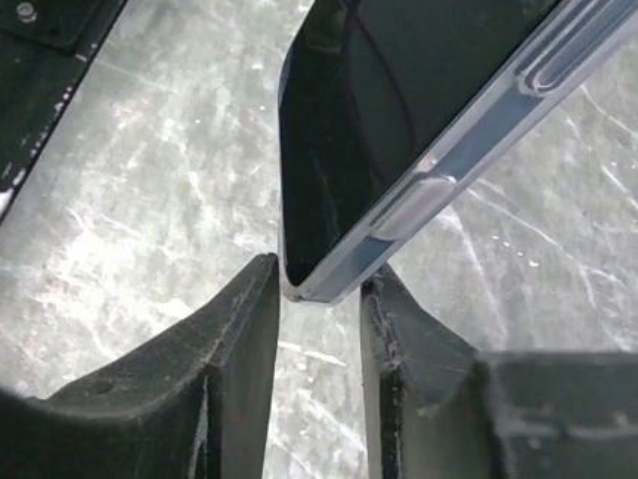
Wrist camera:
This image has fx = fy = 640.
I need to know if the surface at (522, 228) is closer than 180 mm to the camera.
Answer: No
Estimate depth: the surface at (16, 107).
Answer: From the look of it, the surface at (16, 107) is 409 mm from the camera.
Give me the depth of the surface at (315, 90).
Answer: The camera sees the surface at (315, 90) at a depth of 143 mm.
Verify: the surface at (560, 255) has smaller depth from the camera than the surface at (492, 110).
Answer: No
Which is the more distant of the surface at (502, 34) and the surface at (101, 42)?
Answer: When the surface at (502, 34) and the surface at (101, 42) are compared by camera distance, the farther is the surface at (101, 42).
